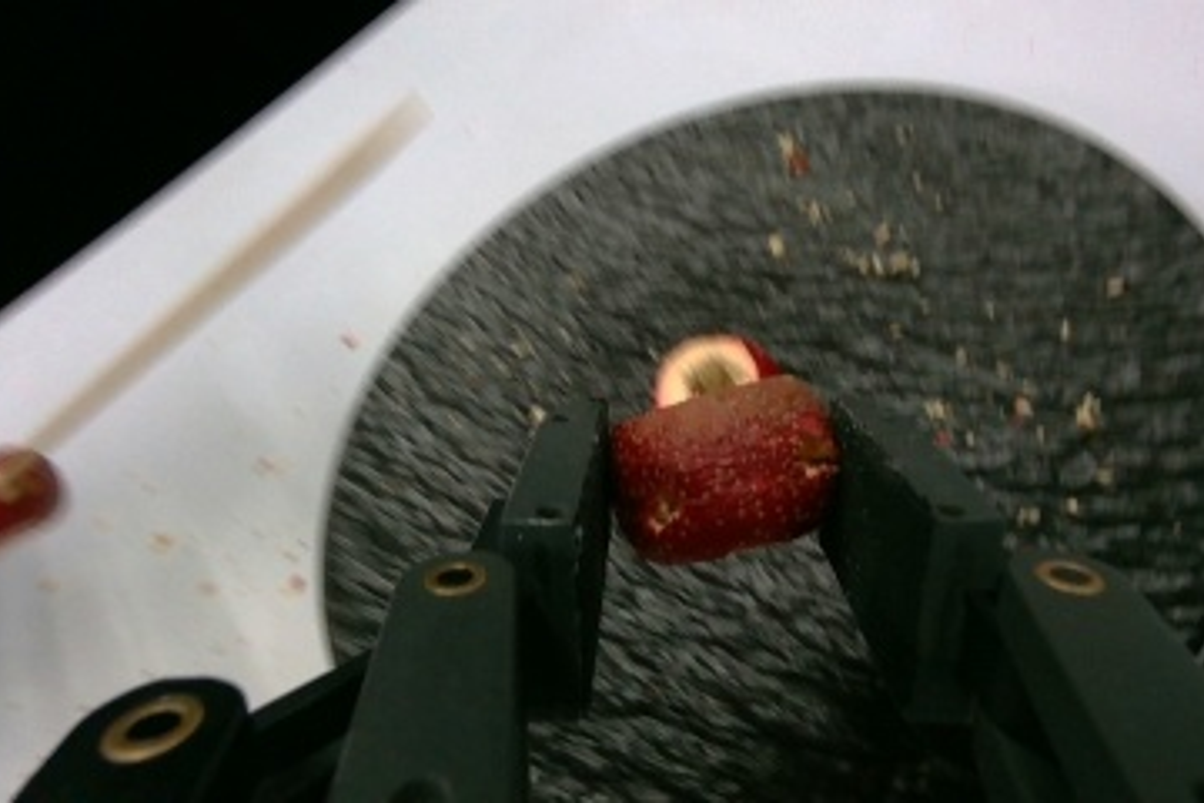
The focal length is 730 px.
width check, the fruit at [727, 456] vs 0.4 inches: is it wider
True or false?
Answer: True
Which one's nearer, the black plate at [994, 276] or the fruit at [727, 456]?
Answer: fruit
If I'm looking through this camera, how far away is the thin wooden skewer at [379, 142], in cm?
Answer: 36.2
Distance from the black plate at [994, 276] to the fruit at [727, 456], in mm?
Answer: 105
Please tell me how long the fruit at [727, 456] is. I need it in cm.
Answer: 2.9
